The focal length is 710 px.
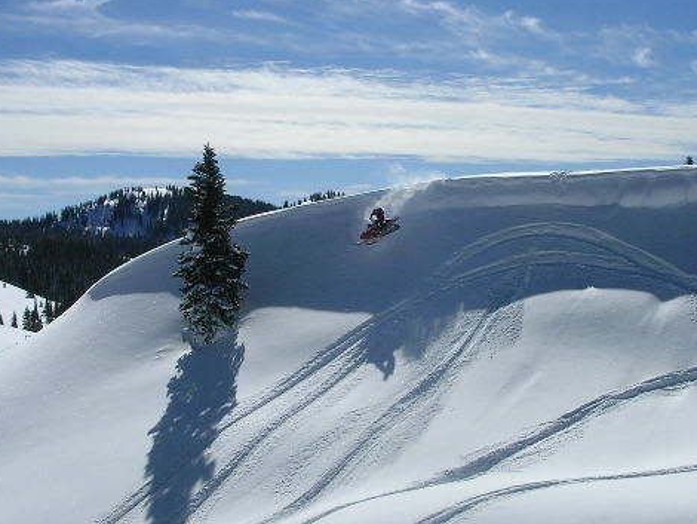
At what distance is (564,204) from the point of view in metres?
28.0

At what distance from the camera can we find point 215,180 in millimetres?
27866

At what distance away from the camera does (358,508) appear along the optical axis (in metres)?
16.3

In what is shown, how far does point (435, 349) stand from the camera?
22.8 m

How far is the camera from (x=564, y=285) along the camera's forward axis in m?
23.9

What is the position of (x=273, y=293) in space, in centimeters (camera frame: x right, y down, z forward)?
(-300, 125, 2903)

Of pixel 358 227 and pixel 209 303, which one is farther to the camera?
pixel 358 227

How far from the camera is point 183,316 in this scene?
94.8 ft

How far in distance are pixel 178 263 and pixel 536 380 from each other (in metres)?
17.4

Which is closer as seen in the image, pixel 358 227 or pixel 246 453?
pixel 246 453

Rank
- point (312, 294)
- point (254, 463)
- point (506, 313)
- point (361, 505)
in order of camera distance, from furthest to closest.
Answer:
point (312, 294) → point (506, 313) → point (254, 463) → point (361, 505)

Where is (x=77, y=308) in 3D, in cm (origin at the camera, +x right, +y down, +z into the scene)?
(-1206, 205, 3274)

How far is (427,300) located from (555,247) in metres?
5.26

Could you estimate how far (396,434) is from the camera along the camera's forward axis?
19.2 meters

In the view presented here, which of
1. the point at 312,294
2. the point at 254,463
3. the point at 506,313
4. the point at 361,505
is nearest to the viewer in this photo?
the point at 361,505

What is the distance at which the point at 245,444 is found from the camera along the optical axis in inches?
802

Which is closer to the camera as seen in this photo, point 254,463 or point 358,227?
point 254,463

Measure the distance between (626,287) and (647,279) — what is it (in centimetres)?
81

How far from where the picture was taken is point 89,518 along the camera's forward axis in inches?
766

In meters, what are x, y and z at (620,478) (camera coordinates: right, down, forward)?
(5.76, 4.59, 14.83)

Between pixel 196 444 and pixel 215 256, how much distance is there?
8.41 metres

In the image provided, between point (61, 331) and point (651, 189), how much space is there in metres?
24.9

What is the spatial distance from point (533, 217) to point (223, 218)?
12191mm
